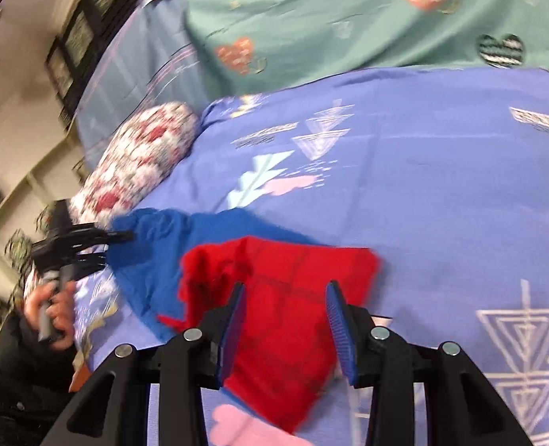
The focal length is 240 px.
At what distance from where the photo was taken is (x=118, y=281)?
0.317 meters

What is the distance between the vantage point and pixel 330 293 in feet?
0.358

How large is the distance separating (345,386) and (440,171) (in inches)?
10.37

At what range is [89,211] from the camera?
21.29 inches

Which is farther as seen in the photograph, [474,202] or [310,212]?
[310,212]

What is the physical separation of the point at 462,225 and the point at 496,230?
1.49 inches

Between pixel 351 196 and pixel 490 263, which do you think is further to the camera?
pixel 351 196

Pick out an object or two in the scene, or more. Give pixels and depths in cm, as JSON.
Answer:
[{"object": "red-and-white floral pillow", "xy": [133, 166], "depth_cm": 63.5}, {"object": "lilac bedsheet", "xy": [430, 206], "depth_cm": 22.2}]

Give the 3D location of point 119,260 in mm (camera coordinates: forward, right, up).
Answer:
(325, -244, -58)

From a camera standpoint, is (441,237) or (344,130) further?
(344,130)

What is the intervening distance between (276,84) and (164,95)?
1.600 feet

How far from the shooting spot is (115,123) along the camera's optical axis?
1080mm

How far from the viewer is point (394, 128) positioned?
34.4 cm

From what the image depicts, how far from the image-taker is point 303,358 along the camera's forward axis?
14.6cm

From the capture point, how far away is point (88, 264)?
318mm

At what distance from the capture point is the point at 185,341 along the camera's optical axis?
2.86 inches

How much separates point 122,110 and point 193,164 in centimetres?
79.0

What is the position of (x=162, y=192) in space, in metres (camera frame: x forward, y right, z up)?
(0.612, -0.305, 0.083)
